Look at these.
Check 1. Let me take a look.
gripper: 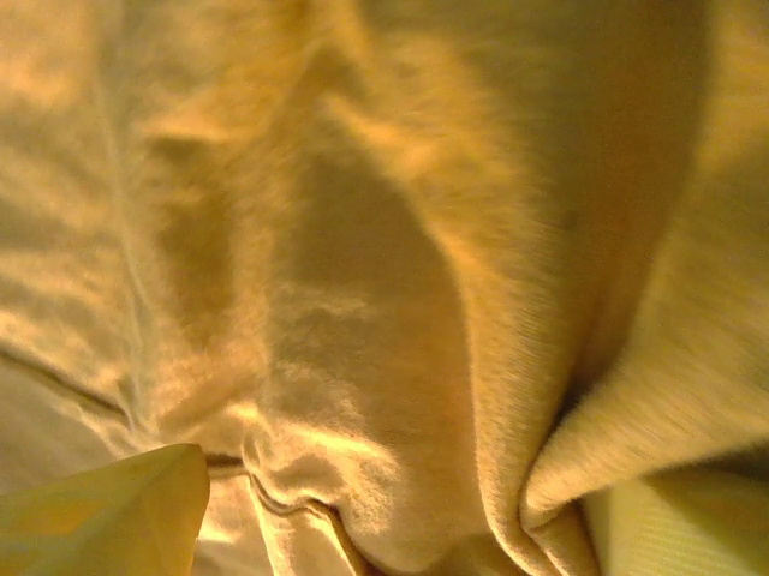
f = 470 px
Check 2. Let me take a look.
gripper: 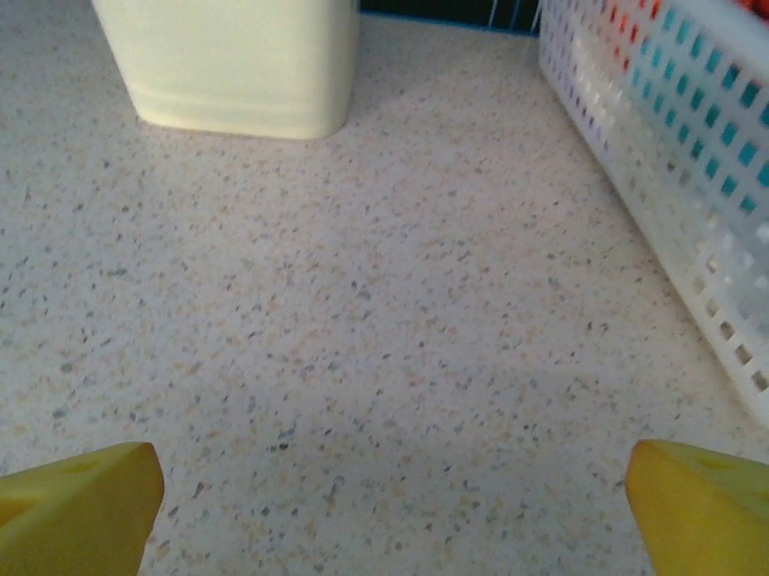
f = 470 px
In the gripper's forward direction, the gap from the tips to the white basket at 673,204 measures 12.1 cm.
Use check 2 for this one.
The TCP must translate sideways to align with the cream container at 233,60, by 7.5 cm to the left.
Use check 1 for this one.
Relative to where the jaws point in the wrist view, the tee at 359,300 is 2.9 cm up.
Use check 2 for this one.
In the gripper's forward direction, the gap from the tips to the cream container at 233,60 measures 17.9 cm.
